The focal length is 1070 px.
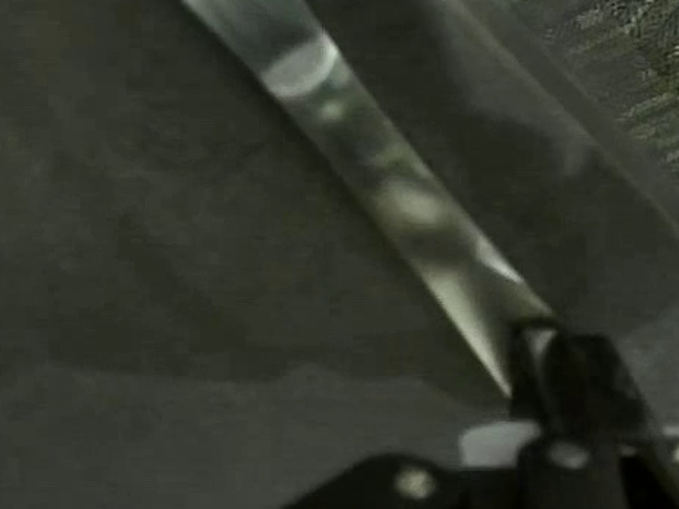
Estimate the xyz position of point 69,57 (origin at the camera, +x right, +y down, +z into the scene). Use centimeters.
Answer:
(-3.3, -2.4, 13.6)

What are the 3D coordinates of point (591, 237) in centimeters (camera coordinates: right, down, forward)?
(3.8, -0.2, 16.0)

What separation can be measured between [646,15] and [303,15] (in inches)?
41.29

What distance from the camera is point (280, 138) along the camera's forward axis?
14.5 centimetres

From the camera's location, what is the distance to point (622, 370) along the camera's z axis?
0.500 feet

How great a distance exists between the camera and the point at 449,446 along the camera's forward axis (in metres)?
0.18

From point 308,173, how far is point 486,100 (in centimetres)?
2.6

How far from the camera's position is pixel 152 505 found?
0.18m

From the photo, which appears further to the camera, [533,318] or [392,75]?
[533,318]

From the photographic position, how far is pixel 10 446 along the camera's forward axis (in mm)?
171

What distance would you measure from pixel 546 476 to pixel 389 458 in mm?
18

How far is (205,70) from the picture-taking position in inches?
5.45

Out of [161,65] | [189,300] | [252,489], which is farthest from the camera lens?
[252,489]

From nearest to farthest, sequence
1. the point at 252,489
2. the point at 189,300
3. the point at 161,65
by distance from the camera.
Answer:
the point at 161,65, the point at 189,300, the point at 252,489

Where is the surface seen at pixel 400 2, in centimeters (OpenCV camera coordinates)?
(0.8, -3.2, 13.6)

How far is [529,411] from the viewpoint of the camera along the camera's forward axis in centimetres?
14.8

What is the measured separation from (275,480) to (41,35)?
8.5cm

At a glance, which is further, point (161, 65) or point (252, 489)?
point (252, 489)

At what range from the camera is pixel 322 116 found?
5.63 inches

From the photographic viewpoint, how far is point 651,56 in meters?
1.13

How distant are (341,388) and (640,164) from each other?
5.8 cm

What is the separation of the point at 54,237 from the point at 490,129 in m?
0.06
